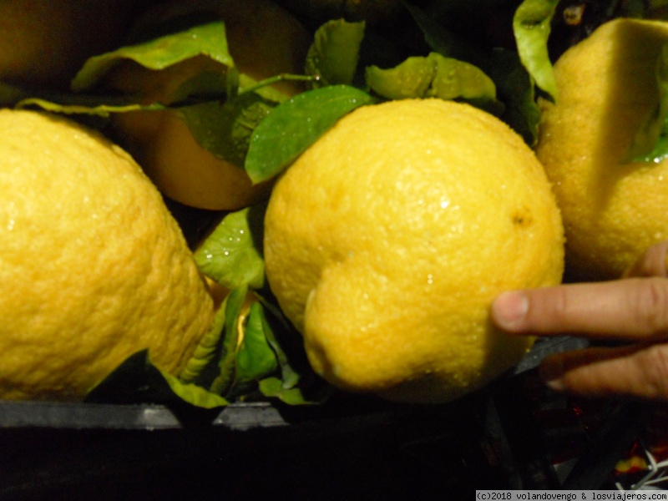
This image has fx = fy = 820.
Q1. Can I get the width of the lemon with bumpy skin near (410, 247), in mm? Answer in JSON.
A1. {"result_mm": 102}

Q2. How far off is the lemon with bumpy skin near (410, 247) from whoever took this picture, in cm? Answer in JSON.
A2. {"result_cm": 27.5}

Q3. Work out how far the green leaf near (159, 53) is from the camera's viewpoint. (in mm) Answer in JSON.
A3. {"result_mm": 308}

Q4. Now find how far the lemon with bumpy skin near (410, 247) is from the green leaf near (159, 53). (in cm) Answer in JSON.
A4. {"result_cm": 12.1}

